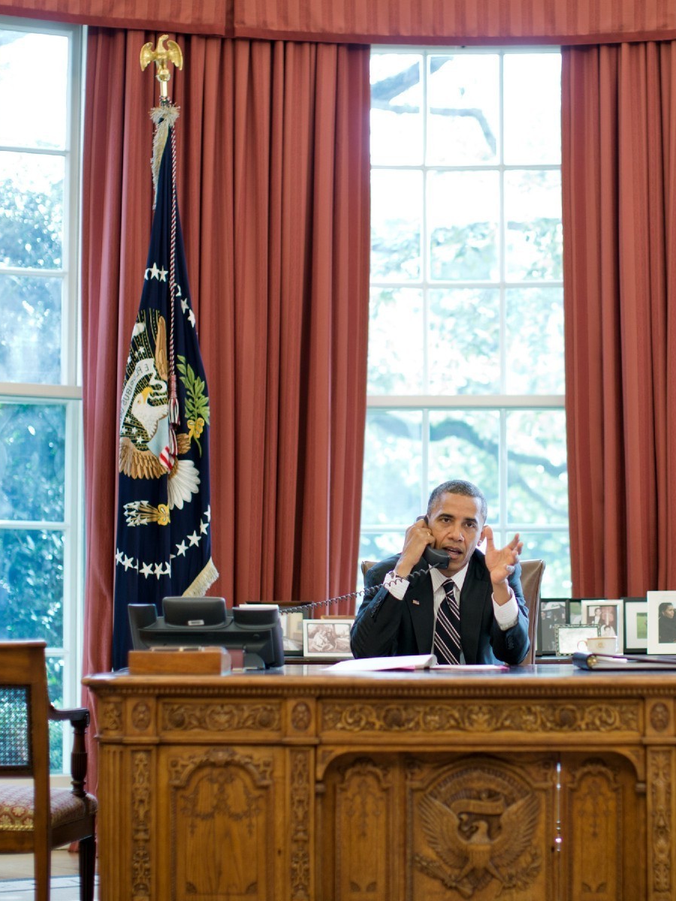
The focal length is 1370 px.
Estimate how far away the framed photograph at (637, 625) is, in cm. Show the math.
Endpoints: (636, 598), (636, 652)
Actual size ~ 18.8 cm
Size in pixels = 652 - 598 = 54 px
Depth = focal length * actual size / size in pixels = 1370 * 18.8 / 54 = 477.0 cm
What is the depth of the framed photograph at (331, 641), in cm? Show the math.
Endpoints: (302, 639), (350, 639)
Actual size ~ 16.2 cm
Size in pixels = 350 - 302 = 48 px
Depth = focal length * actual size / size in pixels = 1370 * 16.2 / 48 = 462.4 cm
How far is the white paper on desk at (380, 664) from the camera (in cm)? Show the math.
Endpoints: (328, 667), (435, 661)
Actual size ~ 27.8 cm
Size in pixels = sqrt((435 - 328)**2 + (667 - 661)**2) = 107 px
Depth = focal length * actual size / size in pixels = 1370 * 27.8 / 107 = 355.9 cm
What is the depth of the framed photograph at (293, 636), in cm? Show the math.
Endpoints: (292, 611), (292, 656)
Actual size ~ 15.5 cm
Size in pixels = 656 - 611 = 45 px
Depth = focal length * actual size / size in pixels = 1370 * 15.5 / 45 = 471.9 cm
